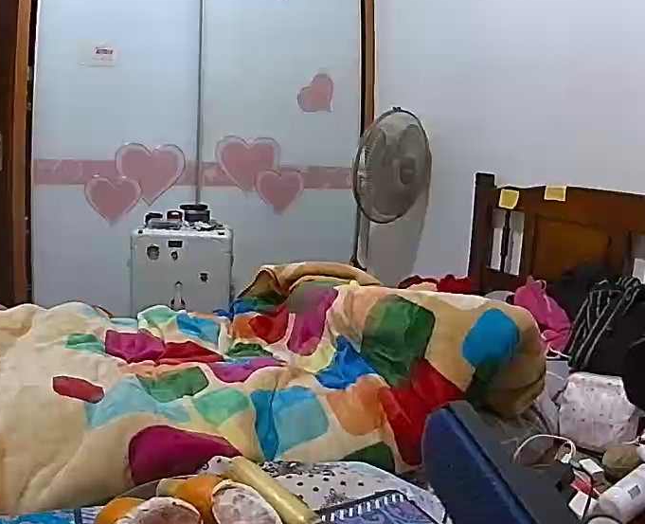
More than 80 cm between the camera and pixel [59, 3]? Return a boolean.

True

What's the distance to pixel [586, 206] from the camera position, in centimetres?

157.3

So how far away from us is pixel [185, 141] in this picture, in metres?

2.279

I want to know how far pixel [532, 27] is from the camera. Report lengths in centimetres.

172.1

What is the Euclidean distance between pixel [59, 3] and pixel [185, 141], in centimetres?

77.1

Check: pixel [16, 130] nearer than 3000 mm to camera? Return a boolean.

True

